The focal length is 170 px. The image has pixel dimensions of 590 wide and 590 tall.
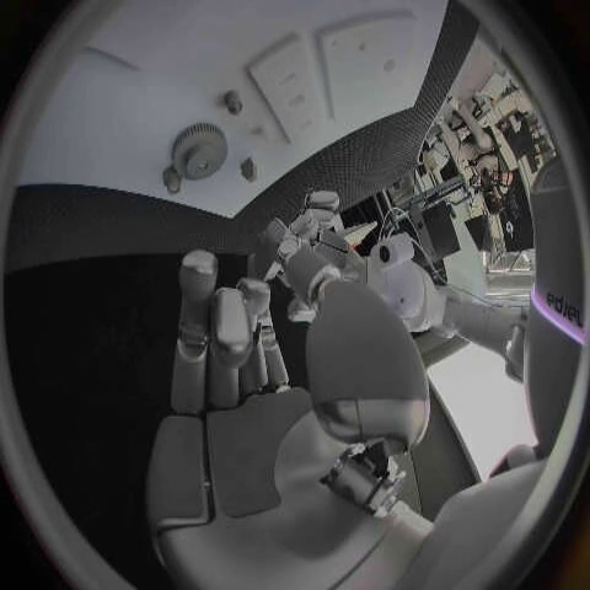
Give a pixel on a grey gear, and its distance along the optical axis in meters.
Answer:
(197, 150), 0.124 meters

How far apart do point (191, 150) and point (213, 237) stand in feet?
0.827

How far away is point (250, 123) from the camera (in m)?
0.141

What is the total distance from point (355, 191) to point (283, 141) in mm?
375

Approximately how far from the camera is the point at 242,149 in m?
0.172

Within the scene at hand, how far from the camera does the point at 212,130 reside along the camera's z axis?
123 mm

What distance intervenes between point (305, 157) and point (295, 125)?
0.082 meters

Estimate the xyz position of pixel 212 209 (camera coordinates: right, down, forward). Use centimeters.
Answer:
(-13.5, -11.8, 25.5)

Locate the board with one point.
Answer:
[111, 123]

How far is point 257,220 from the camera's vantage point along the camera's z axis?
395mm

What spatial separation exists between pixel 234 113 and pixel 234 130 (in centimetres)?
3.8

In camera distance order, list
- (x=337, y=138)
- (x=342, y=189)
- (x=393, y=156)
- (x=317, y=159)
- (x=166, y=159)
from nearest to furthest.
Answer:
1. (x=166, y=159)
2. (x=337, y=138)
3. (x=317, y=159)
4. (x=393, y=156)
5. (x=342, y=189)

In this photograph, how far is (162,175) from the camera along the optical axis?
0.449ft

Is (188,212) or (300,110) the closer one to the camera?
(300,110)

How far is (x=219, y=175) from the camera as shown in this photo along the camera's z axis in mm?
192

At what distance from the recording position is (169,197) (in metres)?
0.171

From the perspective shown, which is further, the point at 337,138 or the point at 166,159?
the point at 337,138

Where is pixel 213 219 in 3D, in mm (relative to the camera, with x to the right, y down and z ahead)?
(-149, -116, 289)

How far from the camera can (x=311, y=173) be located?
297 mm
